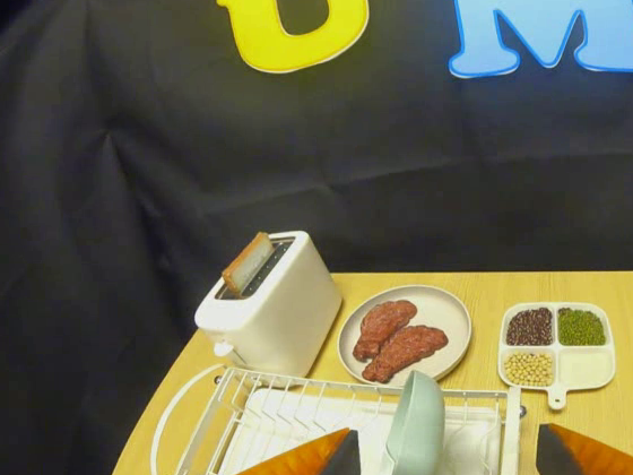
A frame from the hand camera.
| farther object (the point at x=298, y=91 | the toaster at x=274, y=307) | point at x=298, y=91 |
| which nearer the point at x=583, y=429 or the point at x=597, y=321 | point at x=583, y=429 |
| estimated depth of the point at x=305, y=316 (inches) | 21.5 |
| camera-nearest of the point at x=622, y=329 and the point at x=404, y=169 | point at x=622, y=329 |
| the toaster at x=274, y=307 to the point at x=622, y=329 straight line (inches) | 19.5 |
| the point at x=157, y=138 z distance from camera (inches) | 31.8 |
